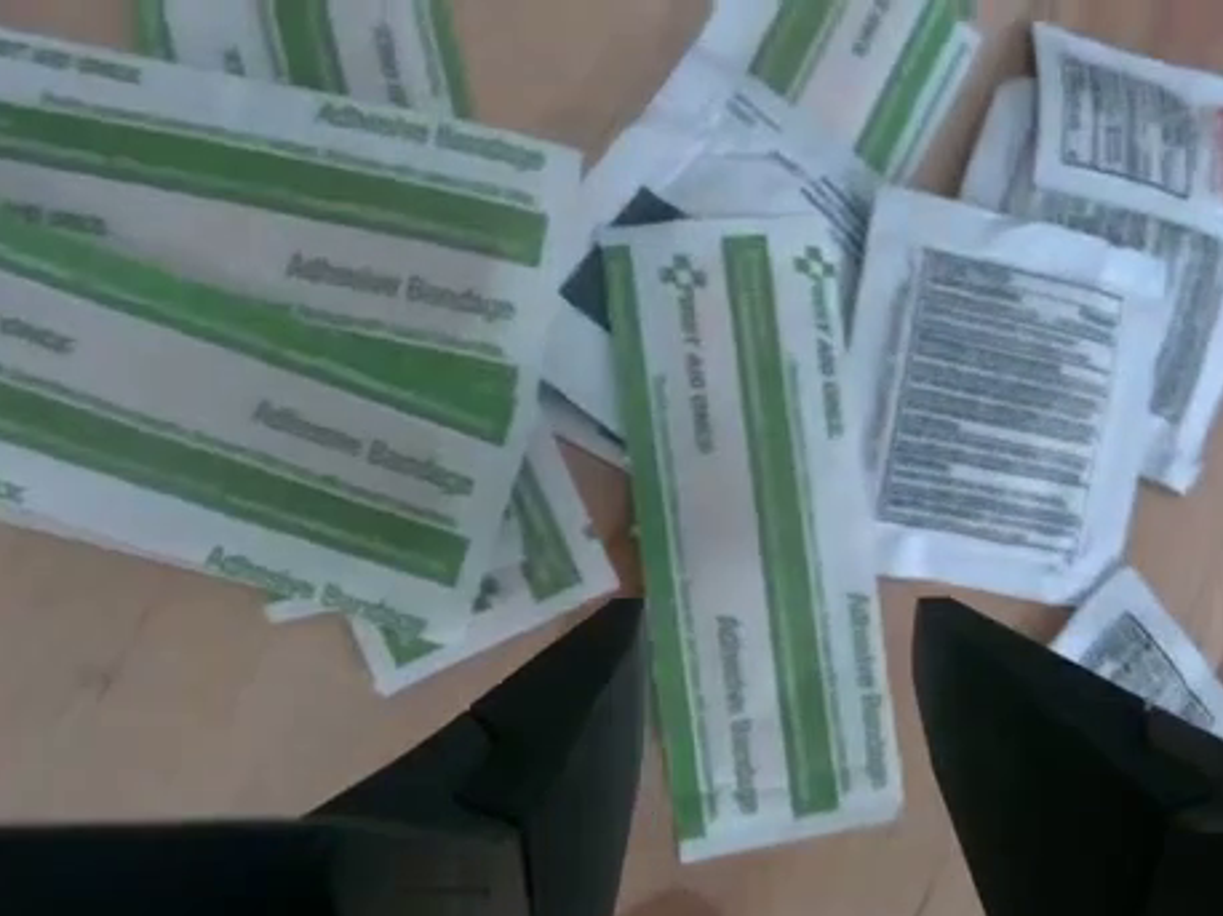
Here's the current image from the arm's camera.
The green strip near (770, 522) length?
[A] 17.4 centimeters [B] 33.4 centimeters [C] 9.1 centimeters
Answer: [C]
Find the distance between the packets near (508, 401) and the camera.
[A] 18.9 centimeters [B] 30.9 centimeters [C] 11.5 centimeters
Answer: [C]
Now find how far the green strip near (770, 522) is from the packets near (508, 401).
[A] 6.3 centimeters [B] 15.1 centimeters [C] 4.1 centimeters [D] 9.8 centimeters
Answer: [C]
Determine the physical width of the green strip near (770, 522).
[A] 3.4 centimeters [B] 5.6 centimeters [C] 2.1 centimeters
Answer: [A]
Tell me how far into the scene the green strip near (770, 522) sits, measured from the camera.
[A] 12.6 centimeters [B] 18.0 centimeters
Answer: [A]
